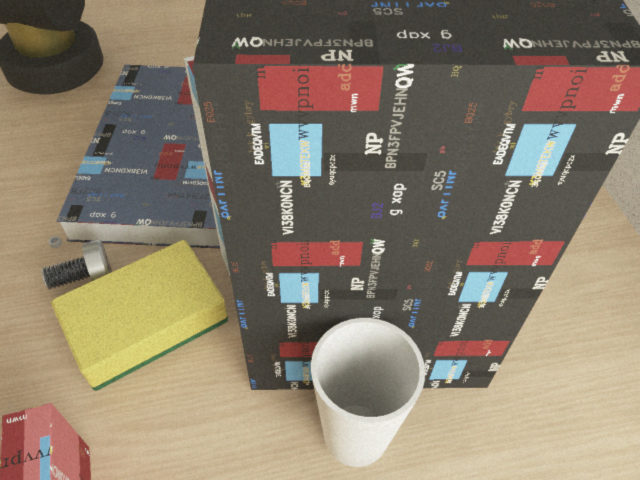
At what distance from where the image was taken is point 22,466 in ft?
1.065

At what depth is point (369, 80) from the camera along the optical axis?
223mm

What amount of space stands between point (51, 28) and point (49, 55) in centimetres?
4.3

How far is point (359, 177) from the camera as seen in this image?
263 millimetres

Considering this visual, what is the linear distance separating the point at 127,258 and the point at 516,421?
349 mm

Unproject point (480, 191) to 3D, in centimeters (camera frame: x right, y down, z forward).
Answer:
(7.5, -2.3, 27.2)

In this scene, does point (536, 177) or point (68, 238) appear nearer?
point (536, 177)

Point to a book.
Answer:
(143, 168)

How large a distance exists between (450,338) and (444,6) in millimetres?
216

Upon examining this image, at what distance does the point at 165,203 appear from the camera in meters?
0.519

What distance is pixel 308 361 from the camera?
40.4 cm

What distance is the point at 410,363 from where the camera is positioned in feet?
1.154

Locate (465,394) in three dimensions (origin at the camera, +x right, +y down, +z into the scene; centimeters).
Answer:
(11.1, 11.7, 44.0)

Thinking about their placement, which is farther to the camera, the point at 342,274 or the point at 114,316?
the point at 114,316

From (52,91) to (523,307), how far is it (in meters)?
0.560

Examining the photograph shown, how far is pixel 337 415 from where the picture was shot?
323 mm

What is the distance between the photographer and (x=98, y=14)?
76.5cm

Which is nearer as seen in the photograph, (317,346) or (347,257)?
(347,257)

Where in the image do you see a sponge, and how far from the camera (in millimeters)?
[139, 313], 442 millimeters
